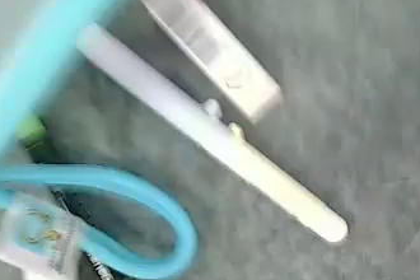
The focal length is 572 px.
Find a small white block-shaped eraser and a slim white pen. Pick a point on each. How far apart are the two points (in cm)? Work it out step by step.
Small white block-shaped eraser: at (210, 43), depth ~ 22.4 cm
Slim white pen: at (218, 141), depth ~ 23.0 cm
Gap in the image plane ~ 3.8 cm
Depth gap = 23.0 - 22.4 = 0.6 cm
Distance = sqrt(gap in the image plane**2 + depth gap**2) = sqrt(3.8**2 + 0.6**2) = 3.8 cm
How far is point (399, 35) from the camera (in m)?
0.23
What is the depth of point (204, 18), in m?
0.22
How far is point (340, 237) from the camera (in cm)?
24.3
